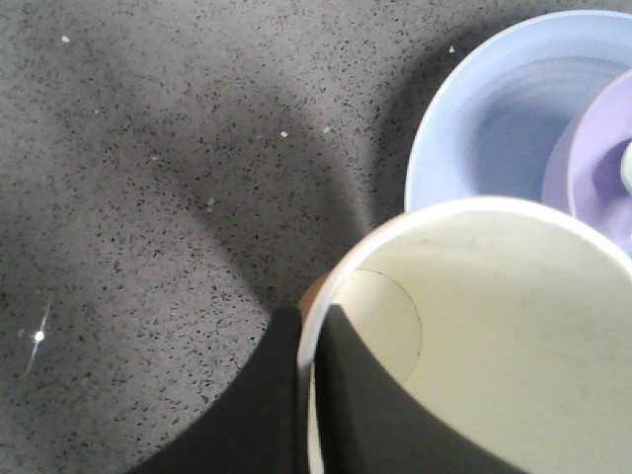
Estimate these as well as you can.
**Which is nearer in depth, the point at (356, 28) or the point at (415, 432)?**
the point at (415, 432)

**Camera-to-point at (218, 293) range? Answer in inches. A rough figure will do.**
10 inches.

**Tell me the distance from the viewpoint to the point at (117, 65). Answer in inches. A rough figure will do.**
Roughly 11 inches from the viewpoint.

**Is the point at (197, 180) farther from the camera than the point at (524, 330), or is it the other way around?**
The point at (197, 180) is further.

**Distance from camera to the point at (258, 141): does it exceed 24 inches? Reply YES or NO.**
NO

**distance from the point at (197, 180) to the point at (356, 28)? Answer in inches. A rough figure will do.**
Somewhere around 5 inches.

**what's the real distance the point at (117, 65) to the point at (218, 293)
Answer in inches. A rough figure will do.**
My estimate is 5 inches.

